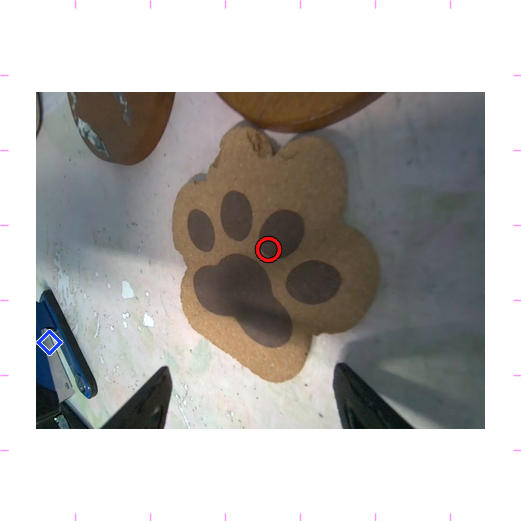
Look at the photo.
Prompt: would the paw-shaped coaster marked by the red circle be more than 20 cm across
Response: No

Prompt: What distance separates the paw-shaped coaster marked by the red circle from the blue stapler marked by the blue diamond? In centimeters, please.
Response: 33.7 cm

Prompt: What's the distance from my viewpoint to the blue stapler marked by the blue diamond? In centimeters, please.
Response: 26.1 cm

